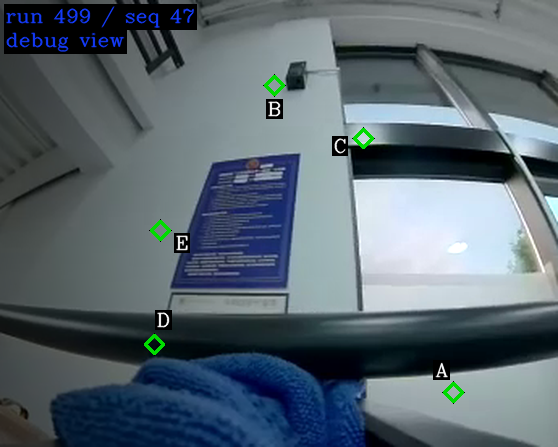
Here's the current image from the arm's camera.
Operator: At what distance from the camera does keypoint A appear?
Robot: 509 mm
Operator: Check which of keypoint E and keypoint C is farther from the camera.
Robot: keypoint C
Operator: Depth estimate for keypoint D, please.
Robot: 103 mm
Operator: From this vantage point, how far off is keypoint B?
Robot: 1155 mm
